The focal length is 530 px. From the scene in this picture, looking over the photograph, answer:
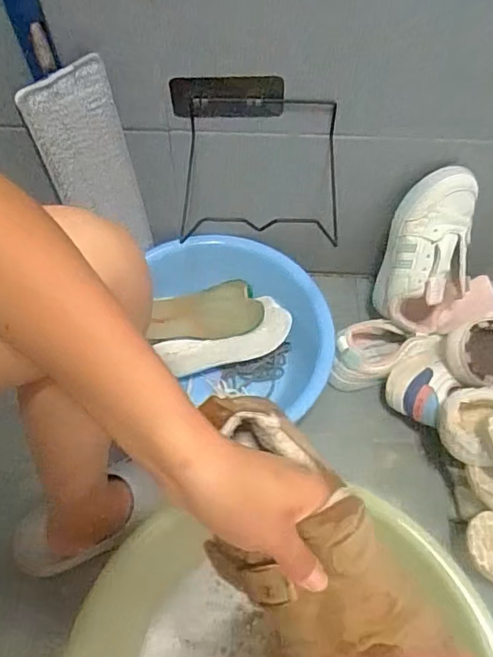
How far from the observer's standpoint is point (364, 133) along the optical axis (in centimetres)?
65.8

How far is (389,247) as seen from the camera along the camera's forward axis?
0.756 metres

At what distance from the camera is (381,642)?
335mm

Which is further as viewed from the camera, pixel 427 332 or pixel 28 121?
pixel 427 332

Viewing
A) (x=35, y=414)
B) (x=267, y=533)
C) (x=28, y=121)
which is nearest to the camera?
(x=267, y=533)

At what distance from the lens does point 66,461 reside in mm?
499

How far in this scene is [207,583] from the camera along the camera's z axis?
25.37 inches

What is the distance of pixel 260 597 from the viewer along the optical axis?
1.104ft

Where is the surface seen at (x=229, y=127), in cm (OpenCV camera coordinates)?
(-2.1, -25.5, 65.3)

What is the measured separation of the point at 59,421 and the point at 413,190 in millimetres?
531

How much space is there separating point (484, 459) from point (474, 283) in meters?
0.280

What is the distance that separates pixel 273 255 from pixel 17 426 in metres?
0.434

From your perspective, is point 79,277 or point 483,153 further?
point 483,153

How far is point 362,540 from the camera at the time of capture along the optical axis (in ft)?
1.060

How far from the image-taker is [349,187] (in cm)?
72.8

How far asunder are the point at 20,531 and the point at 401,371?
53.6cm

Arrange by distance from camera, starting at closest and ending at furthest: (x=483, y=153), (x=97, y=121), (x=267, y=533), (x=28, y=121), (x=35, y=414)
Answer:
1. (x=267, y=533)
2. (x=35, y=414)
3. (x=28, y=121)
4. (x=97, y=121)
5. (x=483, y=153)

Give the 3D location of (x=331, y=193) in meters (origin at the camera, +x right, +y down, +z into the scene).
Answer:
(0.120, -0.191, 0.738)

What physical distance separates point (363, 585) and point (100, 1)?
0.611 metres

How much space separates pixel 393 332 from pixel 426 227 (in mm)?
161

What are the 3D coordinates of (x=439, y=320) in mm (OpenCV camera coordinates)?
(280, -13, 784)

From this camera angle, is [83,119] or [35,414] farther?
[83,119]

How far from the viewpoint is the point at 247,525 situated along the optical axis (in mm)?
299
